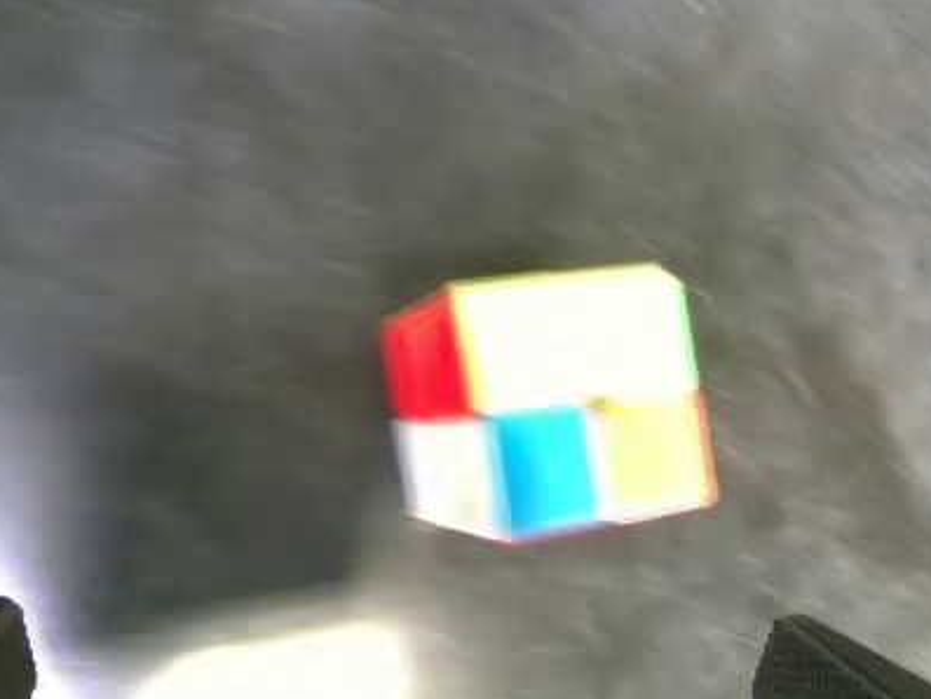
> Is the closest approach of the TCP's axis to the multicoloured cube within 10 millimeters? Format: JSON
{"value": false}
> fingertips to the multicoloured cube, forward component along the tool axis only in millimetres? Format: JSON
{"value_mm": 63}
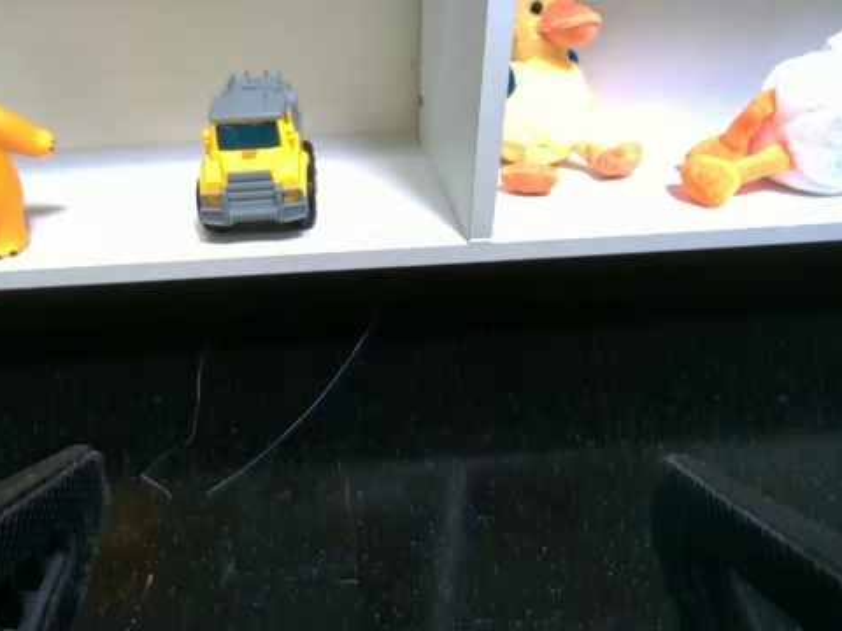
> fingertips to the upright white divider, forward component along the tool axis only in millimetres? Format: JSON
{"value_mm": 261}
